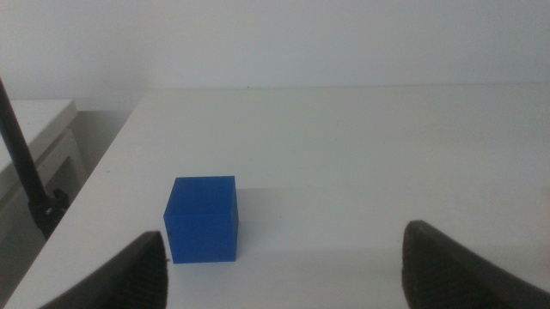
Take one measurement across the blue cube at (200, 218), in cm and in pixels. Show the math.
Actual size ~ 7.1 cm
Edge pixels: (200, 176), (202, 262)
Size in pixels = sqrt((202 - 200)**2 + (262 - 176)**2) = 86 px
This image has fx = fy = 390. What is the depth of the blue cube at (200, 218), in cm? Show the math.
Depth = focal length * actual size / size in pixels = 390 * 7.1 / 86 = 32.2 cm
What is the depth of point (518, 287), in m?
0.08
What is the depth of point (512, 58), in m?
0.60
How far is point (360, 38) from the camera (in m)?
0.59
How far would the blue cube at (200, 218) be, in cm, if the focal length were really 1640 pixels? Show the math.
Depth = focal length * actual size / size in pixels = 1640 * 7.1 / 86 = 135.4 cm
